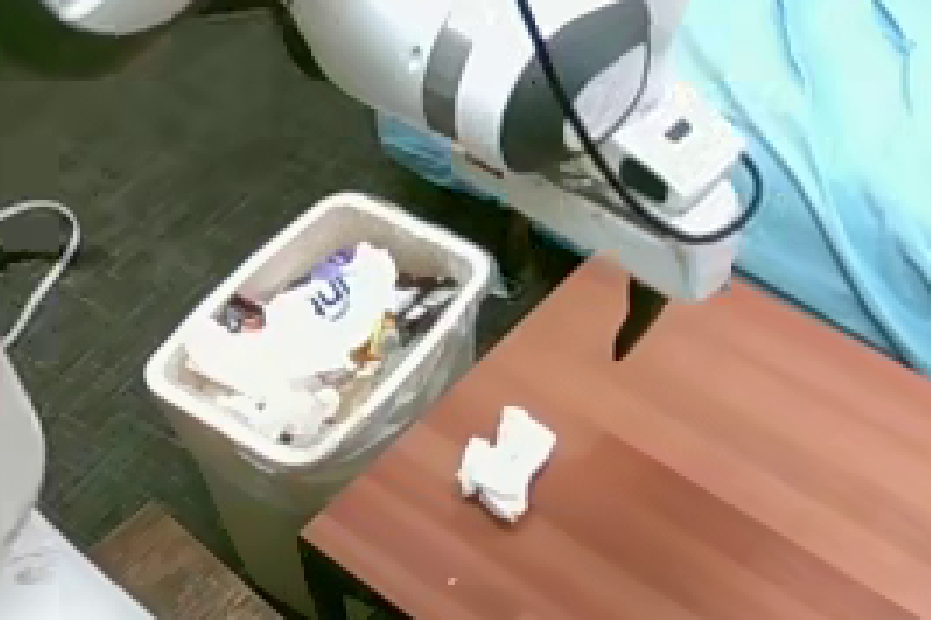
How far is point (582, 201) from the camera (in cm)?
81.8
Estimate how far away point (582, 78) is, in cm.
63.8
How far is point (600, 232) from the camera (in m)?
0.824
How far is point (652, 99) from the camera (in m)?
0.749
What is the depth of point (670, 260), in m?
0.796
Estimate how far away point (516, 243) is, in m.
0.901
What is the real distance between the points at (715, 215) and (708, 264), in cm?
3.0
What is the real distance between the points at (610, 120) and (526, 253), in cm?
23.5
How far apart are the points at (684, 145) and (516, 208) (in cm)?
15.8
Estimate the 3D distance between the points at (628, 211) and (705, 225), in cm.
5.5
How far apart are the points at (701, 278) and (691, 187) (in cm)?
6.6
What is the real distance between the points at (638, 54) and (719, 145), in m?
0.110
